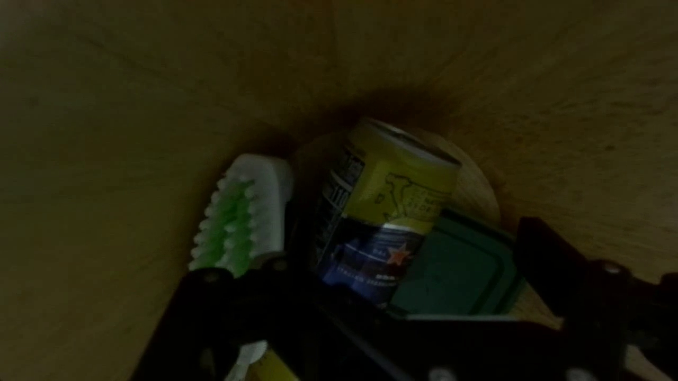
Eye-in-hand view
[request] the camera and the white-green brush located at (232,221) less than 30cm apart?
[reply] yes
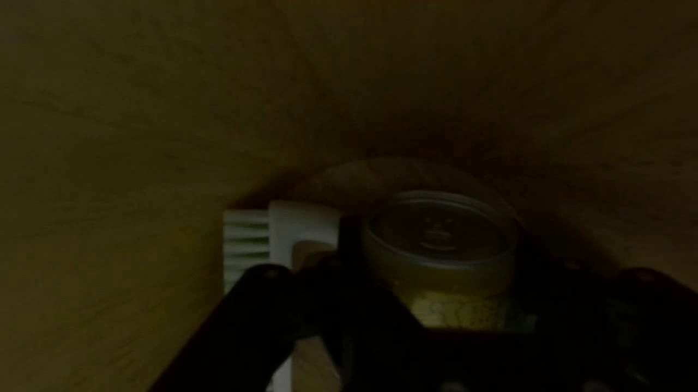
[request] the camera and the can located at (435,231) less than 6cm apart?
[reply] no
